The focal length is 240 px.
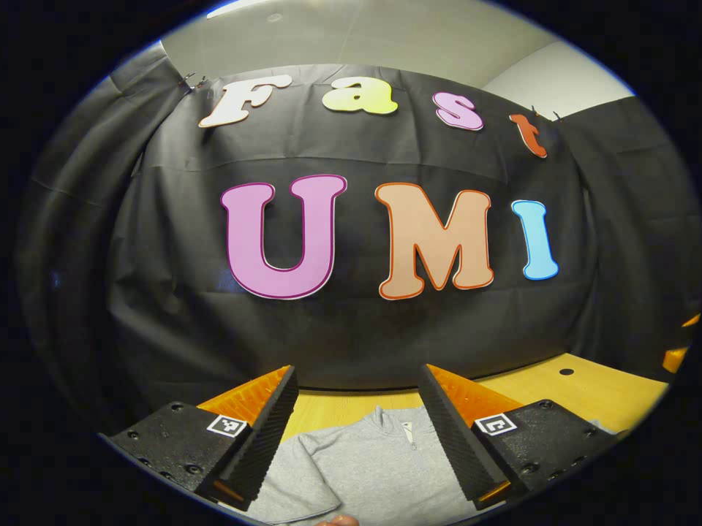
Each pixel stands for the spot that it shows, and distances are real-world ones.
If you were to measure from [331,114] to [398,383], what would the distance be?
2.987 feet

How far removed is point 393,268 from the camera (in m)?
0.549

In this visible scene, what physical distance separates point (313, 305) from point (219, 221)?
342mm

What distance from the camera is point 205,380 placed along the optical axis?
0.501 m

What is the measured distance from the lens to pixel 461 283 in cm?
56.1

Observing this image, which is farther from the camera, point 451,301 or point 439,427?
point 451,301

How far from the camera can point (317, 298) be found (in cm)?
54.0

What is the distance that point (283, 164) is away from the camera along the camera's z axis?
54.6cm

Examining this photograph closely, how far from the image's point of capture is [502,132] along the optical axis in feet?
1.966

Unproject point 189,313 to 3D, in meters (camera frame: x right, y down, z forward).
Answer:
(-0.439, 0.153, 0.509)

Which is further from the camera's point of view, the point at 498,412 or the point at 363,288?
the point at 363,288

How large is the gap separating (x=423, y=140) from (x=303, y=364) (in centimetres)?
78.1

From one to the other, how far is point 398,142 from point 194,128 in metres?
0.678

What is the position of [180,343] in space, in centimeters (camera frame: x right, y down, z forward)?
(-48.0, 25.3, 48.9)

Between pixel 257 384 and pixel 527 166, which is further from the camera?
pixel 527 166

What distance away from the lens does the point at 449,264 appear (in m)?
0.561

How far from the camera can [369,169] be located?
0.559 meters

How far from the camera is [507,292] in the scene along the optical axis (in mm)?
556

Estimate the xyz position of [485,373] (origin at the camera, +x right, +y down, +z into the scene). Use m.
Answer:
(0.399, 0.377, 0.543)

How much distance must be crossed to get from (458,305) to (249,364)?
0.582 metres

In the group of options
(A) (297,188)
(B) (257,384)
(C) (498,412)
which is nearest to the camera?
(C) (498,412)

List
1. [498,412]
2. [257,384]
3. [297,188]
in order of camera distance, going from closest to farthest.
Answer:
[498,412] < [257,384] < [297,188]

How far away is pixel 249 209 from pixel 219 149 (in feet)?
0.892
